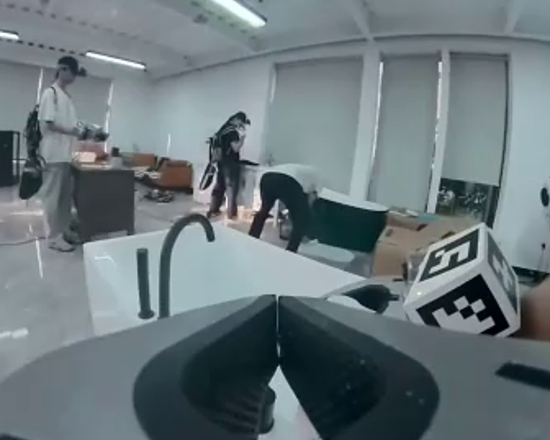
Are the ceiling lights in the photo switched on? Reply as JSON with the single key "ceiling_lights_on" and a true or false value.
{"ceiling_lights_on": true}
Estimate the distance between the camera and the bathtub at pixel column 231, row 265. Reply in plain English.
It's about 1.30 m away.
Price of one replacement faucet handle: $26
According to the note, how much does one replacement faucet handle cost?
$26
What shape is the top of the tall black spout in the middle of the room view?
A curved hook or arch
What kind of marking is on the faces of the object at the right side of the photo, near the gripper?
It has black and white blocky square patterns, like printed tracking markers.
